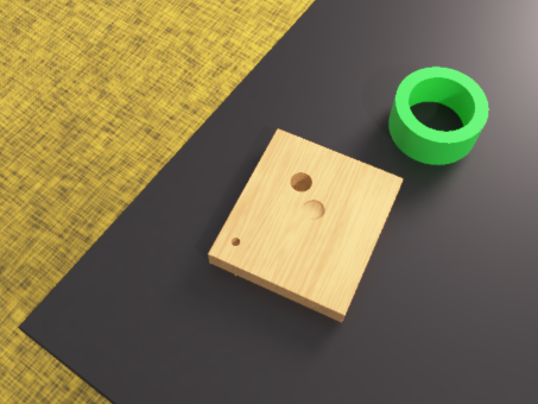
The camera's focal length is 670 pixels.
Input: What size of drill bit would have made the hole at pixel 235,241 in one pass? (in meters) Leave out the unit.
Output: 0.010
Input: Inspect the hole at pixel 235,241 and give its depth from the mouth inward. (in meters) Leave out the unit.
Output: 0.009
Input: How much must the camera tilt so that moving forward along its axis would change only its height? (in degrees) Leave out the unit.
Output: 27
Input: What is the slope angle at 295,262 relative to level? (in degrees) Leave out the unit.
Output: 0
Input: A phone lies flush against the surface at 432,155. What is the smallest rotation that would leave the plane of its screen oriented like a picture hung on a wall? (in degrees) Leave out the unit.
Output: 0
